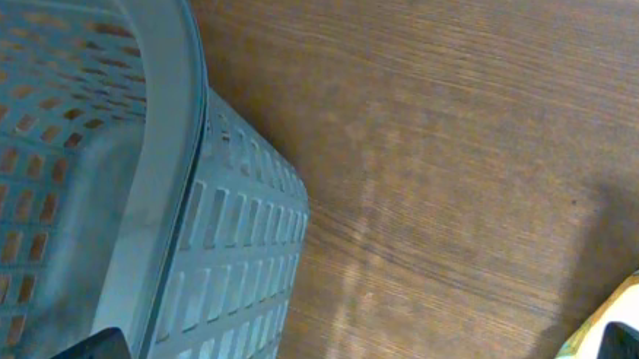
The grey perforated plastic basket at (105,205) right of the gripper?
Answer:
no
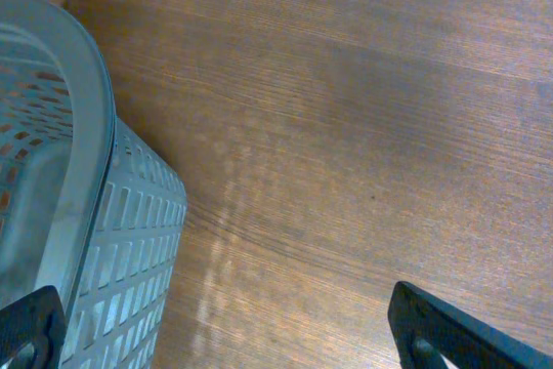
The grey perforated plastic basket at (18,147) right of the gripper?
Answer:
no
